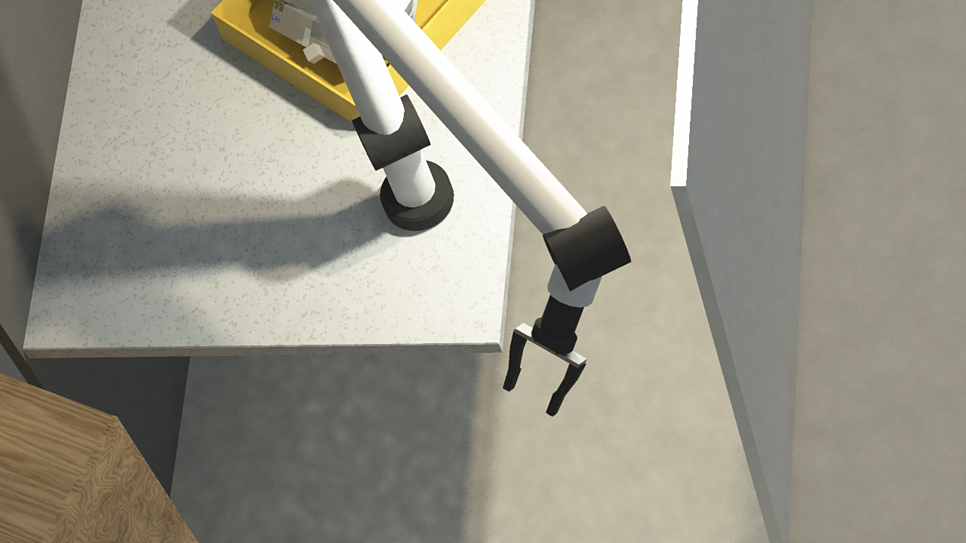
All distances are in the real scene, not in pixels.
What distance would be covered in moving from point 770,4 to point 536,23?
30.94 inches

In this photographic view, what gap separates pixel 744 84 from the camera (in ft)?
15.696

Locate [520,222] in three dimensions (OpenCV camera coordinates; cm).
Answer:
(6.4, -8.4, 561.5)

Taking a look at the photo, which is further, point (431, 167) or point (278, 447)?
point (278, 447)

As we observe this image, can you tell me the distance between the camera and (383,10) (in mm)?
4267

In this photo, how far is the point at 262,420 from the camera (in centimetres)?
552.3

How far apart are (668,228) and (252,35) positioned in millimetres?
922

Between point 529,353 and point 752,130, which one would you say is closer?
point 752,130

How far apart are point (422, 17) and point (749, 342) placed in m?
0.704

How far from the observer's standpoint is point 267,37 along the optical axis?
4981 millimetres

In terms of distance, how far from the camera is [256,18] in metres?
5.002

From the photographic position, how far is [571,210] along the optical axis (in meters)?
4.144

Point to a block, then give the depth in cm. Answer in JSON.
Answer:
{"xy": [313, 53], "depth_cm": 486.5}

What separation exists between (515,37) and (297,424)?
93.6 cm

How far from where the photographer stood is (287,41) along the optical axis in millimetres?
4969

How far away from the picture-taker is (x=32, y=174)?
15.913 ft

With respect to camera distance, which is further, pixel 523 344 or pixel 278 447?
pixel 278 447

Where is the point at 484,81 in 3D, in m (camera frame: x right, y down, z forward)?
(0.003, -0.283, 4.869)
